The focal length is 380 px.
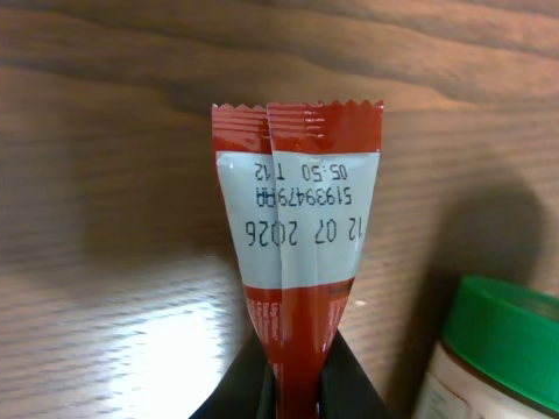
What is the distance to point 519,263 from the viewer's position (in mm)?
155

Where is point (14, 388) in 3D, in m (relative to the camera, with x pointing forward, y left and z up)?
(0.114, 0.077, -0.052)

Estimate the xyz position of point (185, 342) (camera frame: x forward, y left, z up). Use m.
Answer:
(0.125, 0.030, -0.043)

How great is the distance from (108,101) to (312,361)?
8.8 cm

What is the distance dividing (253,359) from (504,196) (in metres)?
0.126

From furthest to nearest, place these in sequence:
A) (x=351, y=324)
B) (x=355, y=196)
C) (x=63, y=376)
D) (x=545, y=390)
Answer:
1. (x=351, y=324)
2. (x=63, y=376)
3. (x=545, y=390)
4. (x=355, y=196)

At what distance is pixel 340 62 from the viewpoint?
0.400 feet

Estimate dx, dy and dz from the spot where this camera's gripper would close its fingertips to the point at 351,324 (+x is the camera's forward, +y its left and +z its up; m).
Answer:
(0.044, -0.022, -0.009)

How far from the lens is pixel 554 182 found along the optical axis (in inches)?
6.02

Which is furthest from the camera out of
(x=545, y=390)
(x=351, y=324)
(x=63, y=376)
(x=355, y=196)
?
(x=351, y=324)

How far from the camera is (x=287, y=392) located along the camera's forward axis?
7.0cm

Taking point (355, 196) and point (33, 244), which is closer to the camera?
point (355, 196)

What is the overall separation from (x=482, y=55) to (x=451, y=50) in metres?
0.014

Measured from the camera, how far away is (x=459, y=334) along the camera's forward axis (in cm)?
12.0

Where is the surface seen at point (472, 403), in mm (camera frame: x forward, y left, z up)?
(108, -57, -58)

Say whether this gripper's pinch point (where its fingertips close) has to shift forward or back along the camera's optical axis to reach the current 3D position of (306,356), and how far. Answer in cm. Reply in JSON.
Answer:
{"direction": "back", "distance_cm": 2.6}

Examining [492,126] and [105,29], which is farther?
[492,126]

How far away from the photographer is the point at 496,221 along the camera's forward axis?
148 millimetres

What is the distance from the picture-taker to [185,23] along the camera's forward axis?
0.109m

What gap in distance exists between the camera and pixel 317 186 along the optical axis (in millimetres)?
70

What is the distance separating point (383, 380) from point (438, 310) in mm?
35

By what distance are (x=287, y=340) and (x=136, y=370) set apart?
0.249 ft

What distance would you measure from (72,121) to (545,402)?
0.485 ft

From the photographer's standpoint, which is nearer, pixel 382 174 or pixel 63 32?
pixel 63 32

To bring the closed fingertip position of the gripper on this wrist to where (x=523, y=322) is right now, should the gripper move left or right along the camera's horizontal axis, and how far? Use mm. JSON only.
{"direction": "right", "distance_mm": 64}

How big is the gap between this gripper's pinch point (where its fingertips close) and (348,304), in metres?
0.047

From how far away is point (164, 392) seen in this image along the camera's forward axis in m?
0.126
